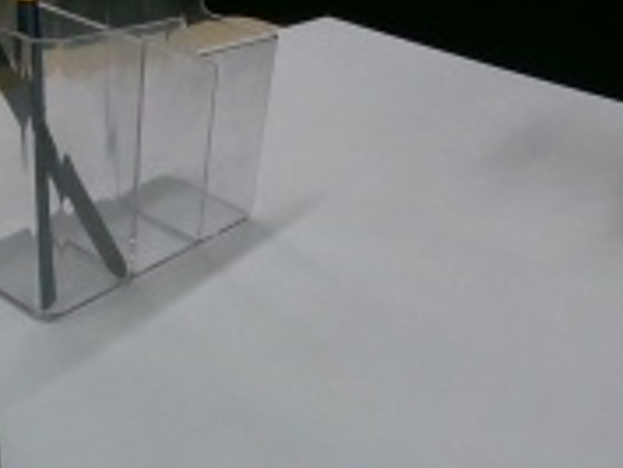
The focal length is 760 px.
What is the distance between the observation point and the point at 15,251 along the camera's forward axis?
26.0 centimetres

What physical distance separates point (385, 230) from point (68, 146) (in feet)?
0.57

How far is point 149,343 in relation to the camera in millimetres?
266

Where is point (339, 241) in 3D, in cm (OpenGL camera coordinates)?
(1.2, -0.4, -35.7)

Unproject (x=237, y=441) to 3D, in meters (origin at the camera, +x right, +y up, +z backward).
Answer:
(-0.023, -0.064, -0.230)

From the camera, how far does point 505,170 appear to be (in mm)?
466

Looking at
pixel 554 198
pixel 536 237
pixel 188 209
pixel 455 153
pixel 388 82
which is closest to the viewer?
pixel 188 209

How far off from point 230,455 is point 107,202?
10.0cm

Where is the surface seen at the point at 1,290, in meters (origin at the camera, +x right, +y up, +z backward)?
(-0.114, -0.021, -0.272)

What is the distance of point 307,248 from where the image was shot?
346 millimetres

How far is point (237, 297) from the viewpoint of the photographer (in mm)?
301

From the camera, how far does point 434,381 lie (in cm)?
27.4

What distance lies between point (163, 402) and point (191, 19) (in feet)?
0.59

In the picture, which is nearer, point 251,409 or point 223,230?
point 251,409

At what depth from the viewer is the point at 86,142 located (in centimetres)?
24.6

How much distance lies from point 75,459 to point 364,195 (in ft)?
0.76

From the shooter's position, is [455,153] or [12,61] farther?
[455,153]

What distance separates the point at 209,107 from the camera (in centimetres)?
29.7

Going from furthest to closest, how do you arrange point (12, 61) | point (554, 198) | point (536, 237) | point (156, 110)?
point (554, 198) → point (536, 237) → point (156, 110) → point (12, 61)

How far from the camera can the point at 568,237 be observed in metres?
0.40

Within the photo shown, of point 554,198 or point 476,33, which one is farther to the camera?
point 476,33

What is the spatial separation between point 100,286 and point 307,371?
0.275ft

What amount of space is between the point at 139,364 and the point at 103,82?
9.3cm
